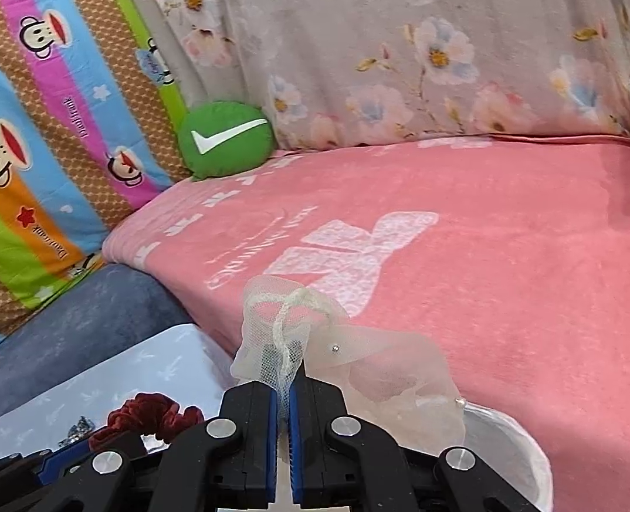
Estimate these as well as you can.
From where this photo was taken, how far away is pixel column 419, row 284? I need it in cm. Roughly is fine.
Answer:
46 centimeters.
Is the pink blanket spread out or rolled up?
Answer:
Spread out
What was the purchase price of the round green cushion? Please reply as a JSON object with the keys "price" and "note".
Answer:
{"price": null, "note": "The price cannot be determined from the photo."}
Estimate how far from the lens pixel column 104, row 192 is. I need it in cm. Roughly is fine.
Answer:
105 centimeters.
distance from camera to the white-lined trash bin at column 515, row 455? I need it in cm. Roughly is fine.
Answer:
27 centimeters.
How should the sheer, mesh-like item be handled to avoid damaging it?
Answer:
It should be held with a light grip and lifted slowly so that the delicate fabric does not snag or tear.
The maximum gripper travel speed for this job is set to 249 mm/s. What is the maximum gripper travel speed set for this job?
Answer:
The maximum gripper travel speed is set to 249 mm/s.
